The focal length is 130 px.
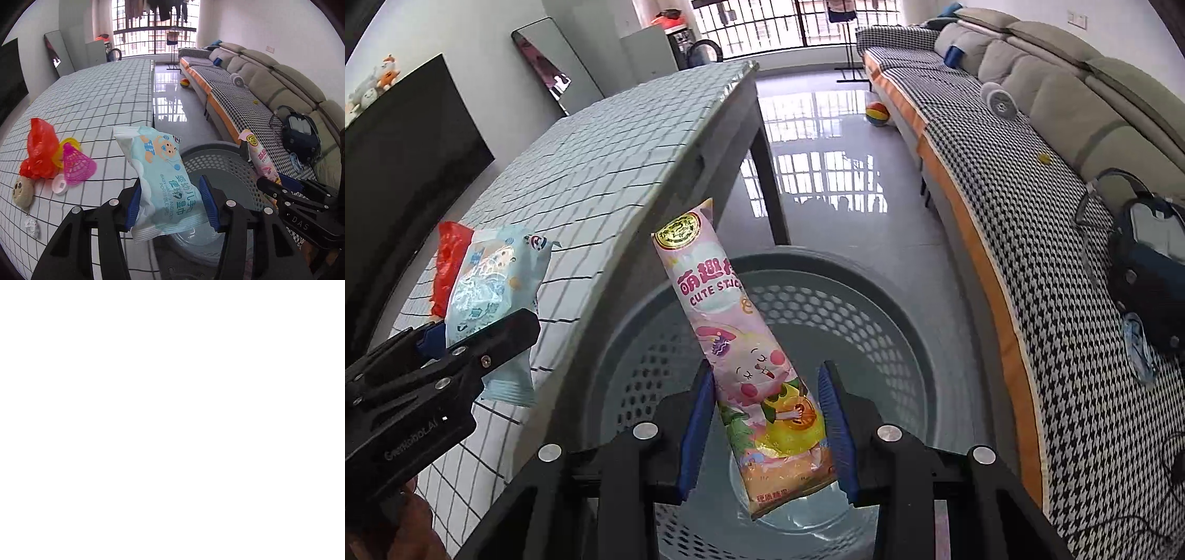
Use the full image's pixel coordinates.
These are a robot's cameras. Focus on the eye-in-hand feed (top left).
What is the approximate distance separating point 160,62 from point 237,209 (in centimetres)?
394.9

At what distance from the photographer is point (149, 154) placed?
10.7 centimetres

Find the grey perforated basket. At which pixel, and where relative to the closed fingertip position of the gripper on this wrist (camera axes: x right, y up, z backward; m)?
(224,163), offset (0.136, -0.017, -0.193)

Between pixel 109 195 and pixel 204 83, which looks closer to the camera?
pixel 109 195

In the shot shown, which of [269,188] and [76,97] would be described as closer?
[269,188]

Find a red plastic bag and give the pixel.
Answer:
[41,149]

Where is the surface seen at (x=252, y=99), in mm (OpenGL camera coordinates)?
(755, 420, -1041)

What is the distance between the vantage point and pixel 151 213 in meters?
0.08

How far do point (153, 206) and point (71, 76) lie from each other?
1046 millimetres

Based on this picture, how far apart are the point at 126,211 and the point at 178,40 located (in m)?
4.15

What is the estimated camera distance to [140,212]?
90 mm

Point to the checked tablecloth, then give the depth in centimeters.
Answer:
(90, 103), 35.3 centimeters

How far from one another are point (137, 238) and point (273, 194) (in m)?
0.15

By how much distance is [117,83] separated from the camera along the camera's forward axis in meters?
0.45

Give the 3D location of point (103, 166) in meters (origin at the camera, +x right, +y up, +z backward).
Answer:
(-0.123, -0.039, -0.210)

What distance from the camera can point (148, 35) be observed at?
8.867 feet

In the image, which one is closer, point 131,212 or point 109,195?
point 131,212

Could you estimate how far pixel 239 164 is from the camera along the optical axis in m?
0.30

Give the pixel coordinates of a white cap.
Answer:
(60, 184)

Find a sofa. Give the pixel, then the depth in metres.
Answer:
(259, 86), 1.093 metres

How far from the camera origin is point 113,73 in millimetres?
550

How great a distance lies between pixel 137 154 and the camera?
10.4 centimetres

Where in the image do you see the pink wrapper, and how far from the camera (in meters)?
(261,159), 0.139 meters
